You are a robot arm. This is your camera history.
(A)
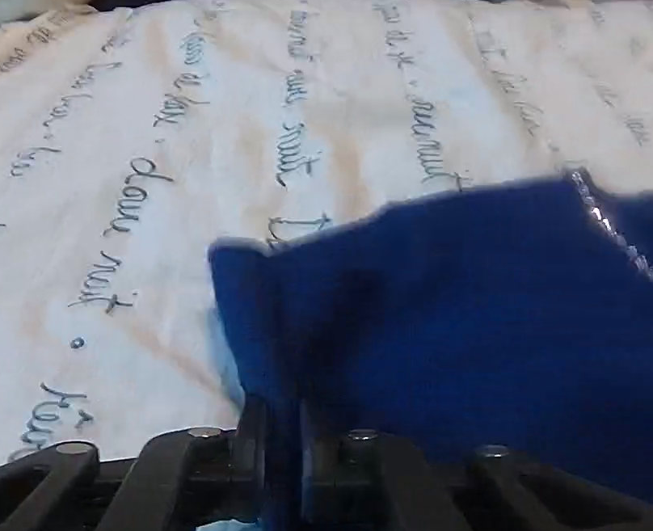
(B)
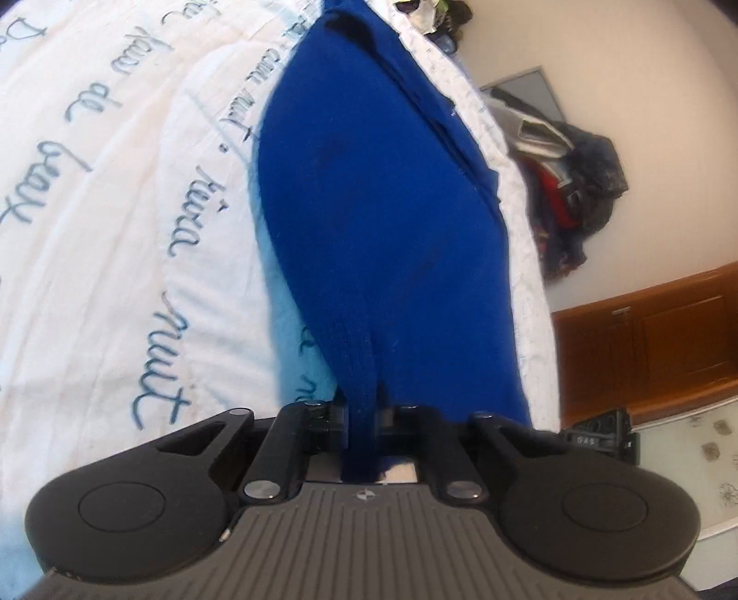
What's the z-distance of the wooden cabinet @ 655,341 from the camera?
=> ~1683mm
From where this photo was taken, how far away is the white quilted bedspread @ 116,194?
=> ~83mm
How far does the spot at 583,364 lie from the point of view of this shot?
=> ~2023mm
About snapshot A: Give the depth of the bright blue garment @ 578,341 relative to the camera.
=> ~173mm
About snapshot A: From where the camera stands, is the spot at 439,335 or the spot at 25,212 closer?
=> the spot at 439,335
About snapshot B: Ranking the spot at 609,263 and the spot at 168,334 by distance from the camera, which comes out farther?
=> the spot at 609,263
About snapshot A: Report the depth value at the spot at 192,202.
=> ~239mm
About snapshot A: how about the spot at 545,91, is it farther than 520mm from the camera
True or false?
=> false
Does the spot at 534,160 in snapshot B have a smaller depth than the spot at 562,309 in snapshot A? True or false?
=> false
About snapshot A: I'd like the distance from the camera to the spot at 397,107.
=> ~303mm
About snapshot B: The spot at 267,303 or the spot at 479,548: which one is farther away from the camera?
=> the spot at 267,303
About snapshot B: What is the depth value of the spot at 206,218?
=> ~111mm
